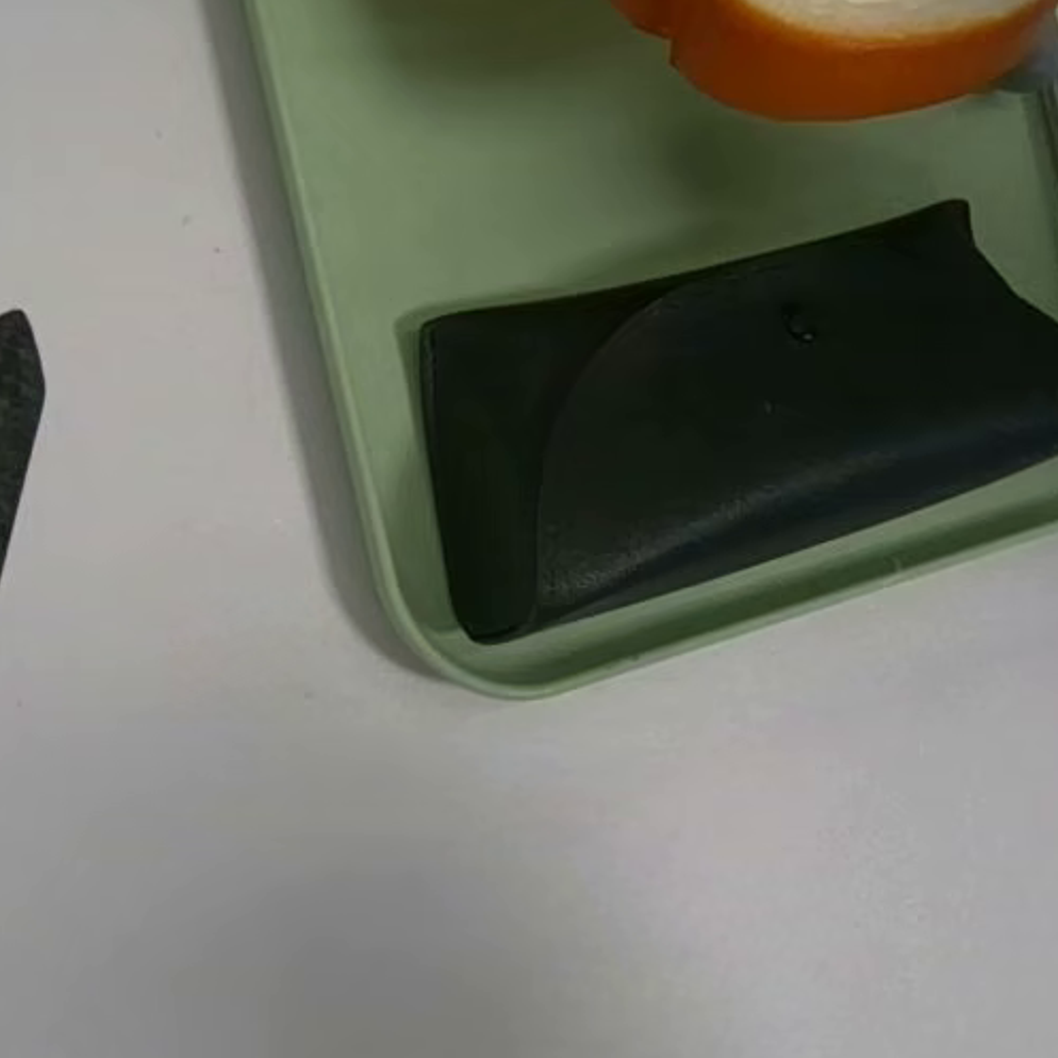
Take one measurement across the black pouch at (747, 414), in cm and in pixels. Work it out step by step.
Real size ≈ 6.6 cm
Opposite edges: (714, 268), (779, 554)
Apparent size = √((779 − 714)² + (554 − 268)²) = 293 px
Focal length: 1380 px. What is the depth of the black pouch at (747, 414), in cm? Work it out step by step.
Depth = focal length × real size / apparent size = 1380 × 6.6 / 293 = 31.1 cm
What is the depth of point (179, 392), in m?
0.296
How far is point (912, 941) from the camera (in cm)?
34.6
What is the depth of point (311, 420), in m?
0.306
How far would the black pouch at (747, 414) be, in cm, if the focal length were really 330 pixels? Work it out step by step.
Depth = focal length × real size / apparent size = 330 × 6.6 / 293 = 7.4 cm
